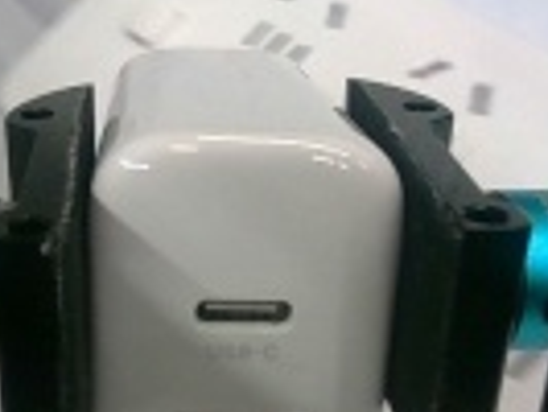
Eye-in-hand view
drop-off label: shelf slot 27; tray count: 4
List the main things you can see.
White USB-C charger, black gripper jaws, teal part, pale surface with grey marks
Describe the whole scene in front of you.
A glossy white charger with rounded edges sits between two black gripper jaws, with its port facing the camera. A bright teal part shows at the right edge. Behind it is a pale, blurry surface with scattered small grey marks or pieces.
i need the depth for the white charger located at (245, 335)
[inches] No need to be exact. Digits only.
4
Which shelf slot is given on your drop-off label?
Slot 27
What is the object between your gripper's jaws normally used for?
Charging electronic devices
